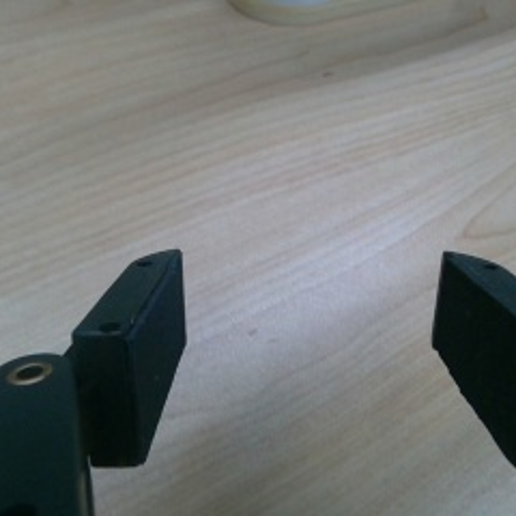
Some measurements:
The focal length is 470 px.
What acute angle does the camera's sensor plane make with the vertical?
53 degrees
